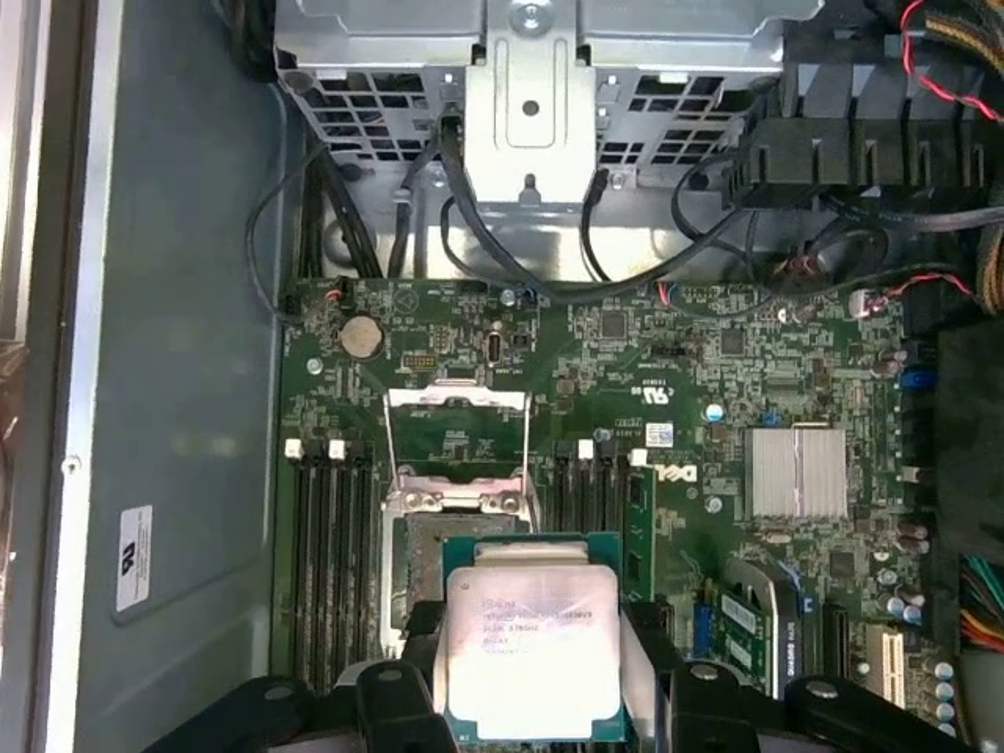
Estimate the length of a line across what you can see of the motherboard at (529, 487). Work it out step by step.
Actual span ≈ 30.2 cm
Edge pixels: (276, 474), (904, 507)
Span in pixels = √((904 - 276)² + (507 - 474)²) = 629 px
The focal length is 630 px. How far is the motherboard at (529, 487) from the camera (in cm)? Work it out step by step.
Depth = focal length × actual span / span in pixels = 630 × 30.2 / 629 = 30.2 cm
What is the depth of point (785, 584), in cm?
23.1
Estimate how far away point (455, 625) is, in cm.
15.3
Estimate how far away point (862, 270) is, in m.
0.302
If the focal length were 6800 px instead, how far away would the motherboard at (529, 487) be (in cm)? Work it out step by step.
Depth = focal length × actual span / span in pixels = 6800 × 30.2 / 629 = 326.5 cm
